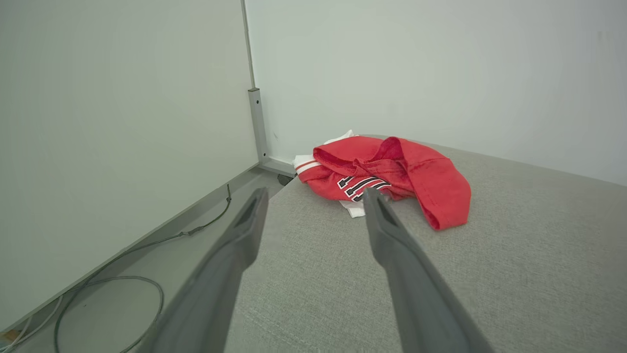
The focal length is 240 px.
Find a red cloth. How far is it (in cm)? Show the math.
Position in the image: (395, 165)
Edge pixels: (313, 153), (470, 198)
Apparent size = √((470 - 313)² + (198 - 153)²) = 163 px
Real size ≈ 21.8 cm
Depth = focal length × real size / apparent size = 240 × 21.8 / 163 = 32.1 cm
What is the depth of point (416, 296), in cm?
6.1
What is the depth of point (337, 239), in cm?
29.8
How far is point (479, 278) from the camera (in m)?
0.240
